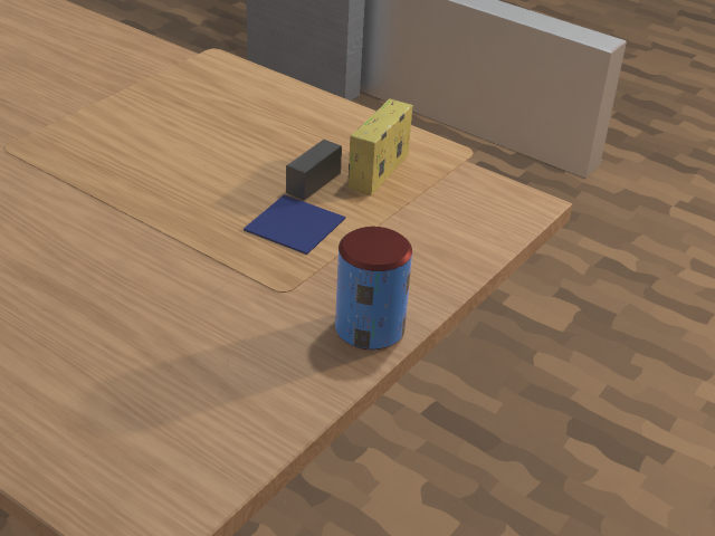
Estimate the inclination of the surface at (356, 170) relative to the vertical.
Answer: about 0 degrees
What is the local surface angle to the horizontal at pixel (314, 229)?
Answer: about 0 degrees
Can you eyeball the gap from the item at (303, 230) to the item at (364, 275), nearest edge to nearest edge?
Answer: about 10.9 cm
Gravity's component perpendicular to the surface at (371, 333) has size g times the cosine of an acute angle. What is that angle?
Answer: about 90 degrees
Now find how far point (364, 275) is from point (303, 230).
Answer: about 23.7 cm
